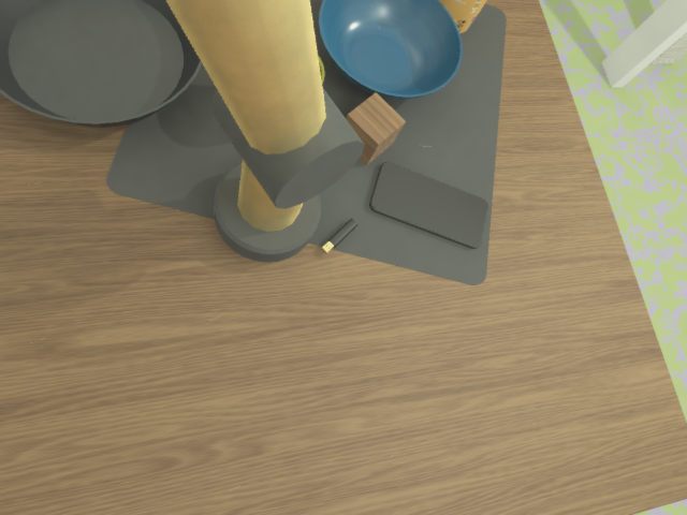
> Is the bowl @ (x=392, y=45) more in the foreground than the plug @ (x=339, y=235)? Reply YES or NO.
NO
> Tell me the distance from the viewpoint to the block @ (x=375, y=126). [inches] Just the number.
23.9
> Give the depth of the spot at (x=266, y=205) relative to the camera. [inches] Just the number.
19.4
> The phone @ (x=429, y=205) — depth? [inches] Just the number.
25.2
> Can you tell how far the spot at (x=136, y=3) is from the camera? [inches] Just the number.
25.1
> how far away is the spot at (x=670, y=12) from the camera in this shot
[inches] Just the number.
73.3
